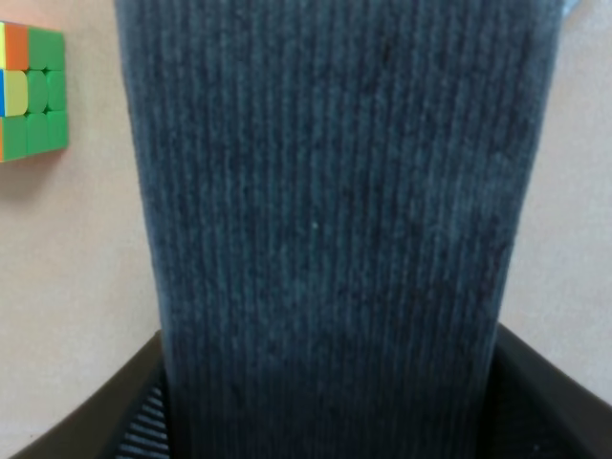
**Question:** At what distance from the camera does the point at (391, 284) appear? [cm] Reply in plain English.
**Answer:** In camera coordinates, the point at (391, 284) has a depth of 9.3 centimetres.

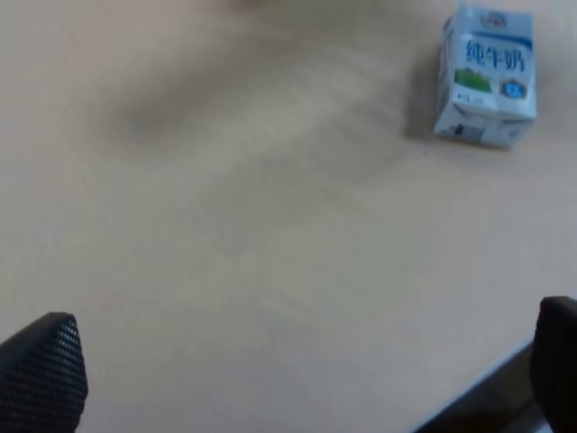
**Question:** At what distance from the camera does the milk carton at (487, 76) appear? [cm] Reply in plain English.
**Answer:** In camera coordinates, the milk carton at (487, 76) has a depth of 31.5 centimetres.

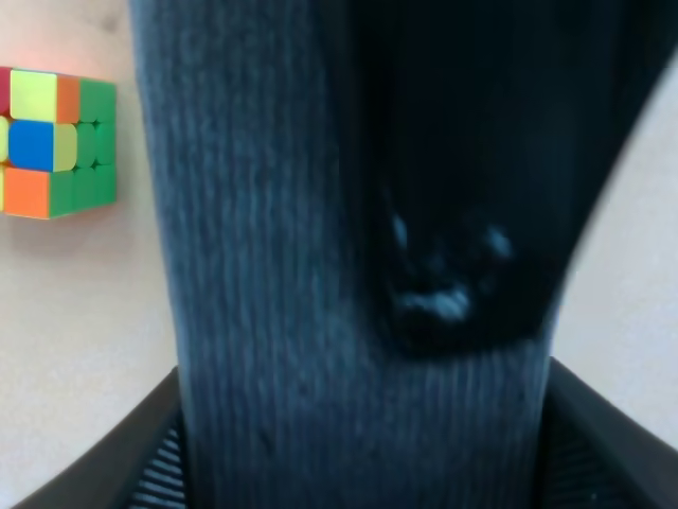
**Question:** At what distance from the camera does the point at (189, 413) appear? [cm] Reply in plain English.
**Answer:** In camera coordinates, the point at (189, 413) has a depth of 9.7 centimetres.

